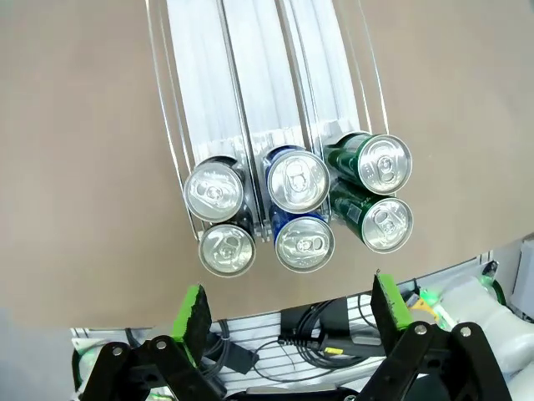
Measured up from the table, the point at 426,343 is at 30.9 cm.
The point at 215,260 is 12.6 cm above the table.
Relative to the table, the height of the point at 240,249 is 12.5 cm.
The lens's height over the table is 38.1 cm.
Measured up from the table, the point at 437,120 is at 0.0 cm.
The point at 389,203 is 14.1 cm above the table.
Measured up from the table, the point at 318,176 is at 14.2 cm.
